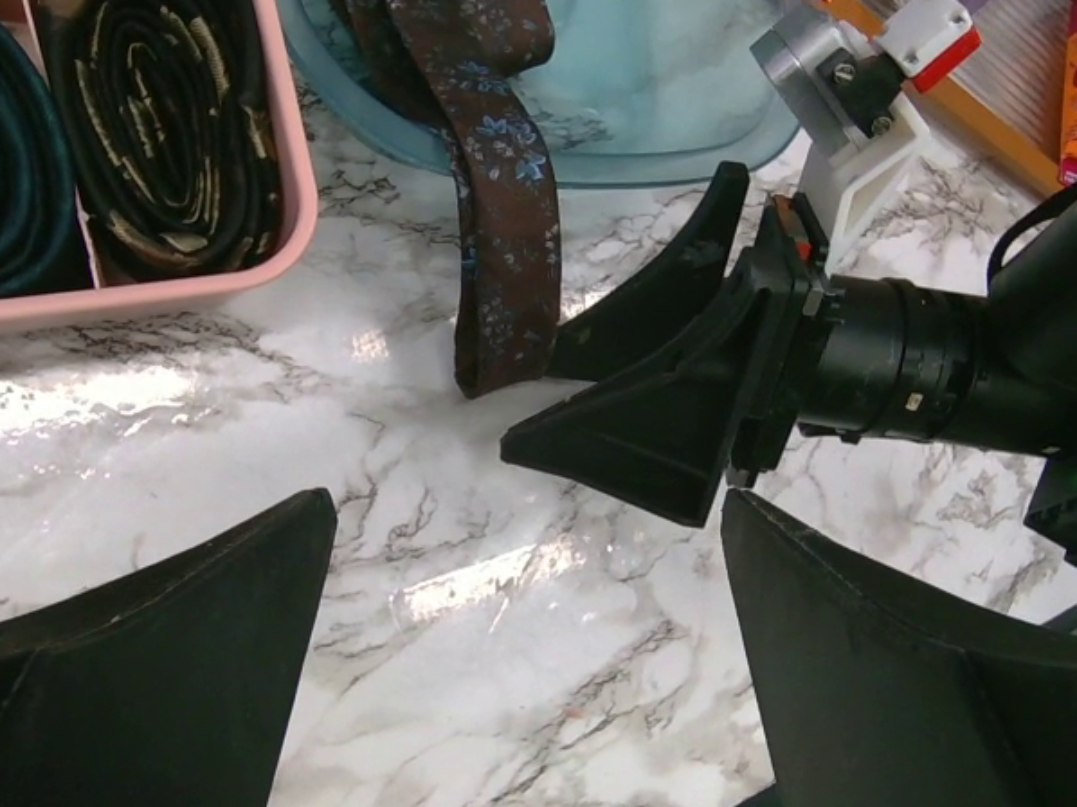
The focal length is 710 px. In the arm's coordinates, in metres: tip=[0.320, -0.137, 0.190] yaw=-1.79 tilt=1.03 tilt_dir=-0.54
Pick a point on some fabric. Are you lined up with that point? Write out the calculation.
Fabric: at (157, 74)
Where the gripper would land if it went straight down: (350, 487)
Gap right in the image ~ -0.077 m
Gap up in the image ~ 0.141 m
Image right, in the arm's axes = (cos(yaw), sin(yaw)) = (cos(-1.79), sin(-1.79)) = (-0.217, -0.976)
Image up, in the arm's axes = (-sin(yaw), cos(yaw)) = (0.976, -0.217)
Move = gap right * image right + gap up * image up = -0.077 * (-0.217, -0.976) + 0.141 * (0.976, -0.217) = (0.154, 0.045) m
Target = tip + move = (0.320, -0.137) + (0.154, 0.045) = (0.474, -0.092) m
Length of the move = sqrt(0.154**2 + 0.045**2) = 0.160 m
Lined up (within 0.02 m)? 0.160 >= 0.02, so no
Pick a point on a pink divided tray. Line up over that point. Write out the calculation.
Pink divided tray: at (190, 298)
Where the gripper would land if it went straight down: (350, 487)
Gap right in the image ~ -0.064 m
Gap up in the image ~ 0.058 m
Image right, in the arm's axes = (cos(yaw), sin(yaw)) = (cos(-1.79), sin(-1.79)) = (-0.217, -0.976)
Image up, in the arm's axes = (-sin(yaw), cos(yaw)) = (0.976, -0.217)
Move = gap right * image right + gap up * image up = -0.064 * (-0.217, -0.976) + 0.058 * (0.976, -0.217) = (0.070, 0.050) m
Target = tip + move = (0.320, -0.137) + (0.070, 0.050) = (0.390, -0.087) m
Length of the move = sqrt(0.070**2 + 0.050**2) = 0.086 m
Lined up to begin with (within 0.02 m)? 0.086 >= 0.02, so no
